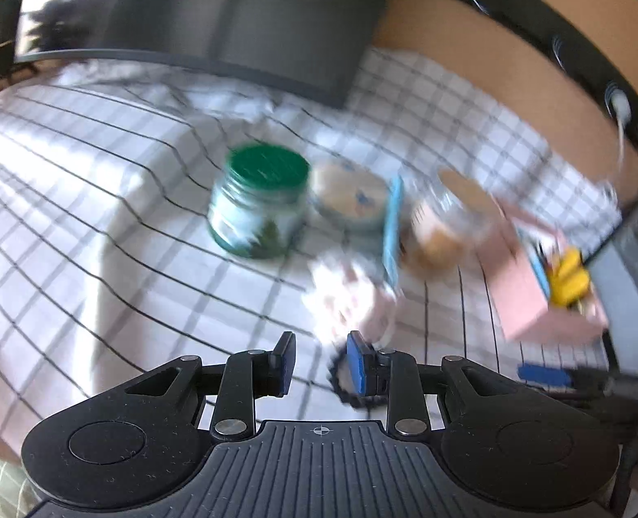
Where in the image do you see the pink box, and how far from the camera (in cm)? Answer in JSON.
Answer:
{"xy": [523, 289], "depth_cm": 28.6}

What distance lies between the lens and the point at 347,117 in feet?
1.348

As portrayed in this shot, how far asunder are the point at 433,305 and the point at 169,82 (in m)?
0.496

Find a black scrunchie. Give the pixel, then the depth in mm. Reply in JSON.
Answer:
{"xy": [340, 387], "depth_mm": 213}

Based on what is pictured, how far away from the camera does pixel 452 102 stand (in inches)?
15.98

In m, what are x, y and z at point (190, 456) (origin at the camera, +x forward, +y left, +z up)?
(0.048, 0.026, -0.040)

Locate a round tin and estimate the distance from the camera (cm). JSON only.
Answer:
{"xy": [348, 195], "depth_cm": 31.2}

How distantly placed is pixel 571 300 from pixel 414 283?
24.4 cm

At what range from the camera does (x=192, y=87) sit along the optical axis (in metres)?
0.397

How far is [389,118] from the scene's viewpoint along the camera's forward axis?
1.343ft

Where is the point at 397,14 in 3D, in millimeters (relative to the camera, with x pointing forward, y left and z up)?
(338, -117, 369)

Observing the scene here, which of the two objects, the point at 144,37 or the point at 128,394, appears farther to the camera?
the point at 144,37

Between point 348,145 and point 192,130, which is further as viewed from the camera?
point 348,145

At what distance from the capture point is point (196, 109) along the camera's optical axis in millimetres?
365

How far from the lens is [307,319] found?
0.815 feet

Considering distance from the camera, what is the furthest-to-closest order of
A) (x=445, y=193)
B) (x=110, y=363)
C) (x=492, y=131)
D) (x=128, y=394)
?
(x=492, y=131) > (x=445, y=193) > (x=110, y=363) > (x=128, y=394)

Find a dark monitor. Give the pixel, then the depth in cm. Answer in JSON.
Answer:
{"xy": [278, 48], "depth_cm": 29.5}

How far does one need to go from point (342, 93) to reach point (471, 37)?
253mm

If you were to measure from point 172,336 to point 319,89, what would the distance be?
0.301m

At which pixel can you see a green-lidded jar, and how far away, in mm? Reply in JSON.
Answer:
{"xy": [258, 203], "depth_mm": 211}

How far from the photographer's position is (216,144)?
330 mm

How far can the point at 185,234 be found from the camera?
0.261 meters
